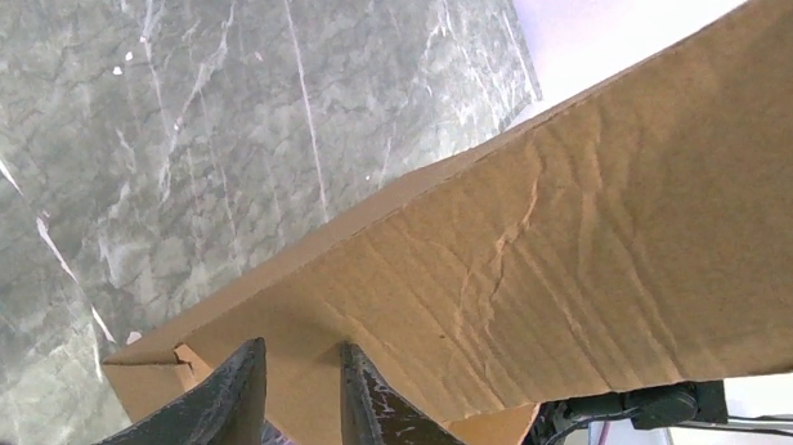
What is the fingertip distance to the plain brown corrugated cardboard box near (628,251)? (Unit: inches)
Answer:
3.2 in
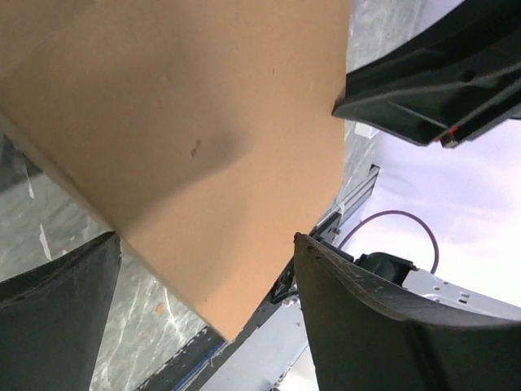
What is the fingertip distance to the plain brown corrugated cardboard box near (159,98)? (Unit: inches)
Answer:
2.4 in
